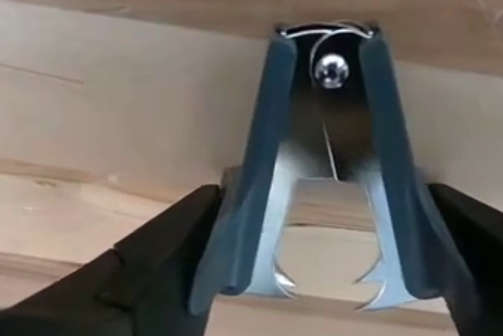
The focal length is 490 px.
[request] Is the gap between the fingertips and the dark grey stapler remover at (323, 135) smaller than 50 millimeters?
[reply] yes
